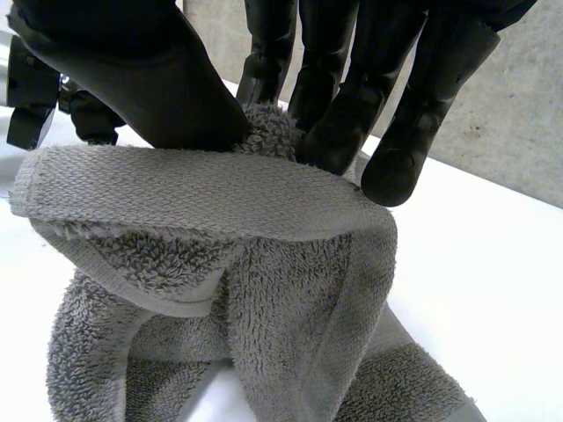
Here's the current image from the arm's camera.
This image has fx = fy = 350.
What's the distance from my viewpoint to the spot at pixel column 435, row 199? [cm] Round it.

53 centimetres

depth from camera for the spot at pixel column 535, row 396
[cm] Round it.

30 centimetres

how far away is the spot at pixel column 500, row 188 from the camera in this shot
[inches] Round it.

23 inches

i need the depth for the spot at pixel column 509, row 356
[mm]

324 millimetres

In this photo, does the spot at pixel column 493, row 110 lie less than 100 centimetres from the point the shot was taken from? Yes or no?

yes

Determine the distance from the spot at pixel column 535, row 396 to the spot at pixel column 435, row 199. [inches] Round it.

11 inches

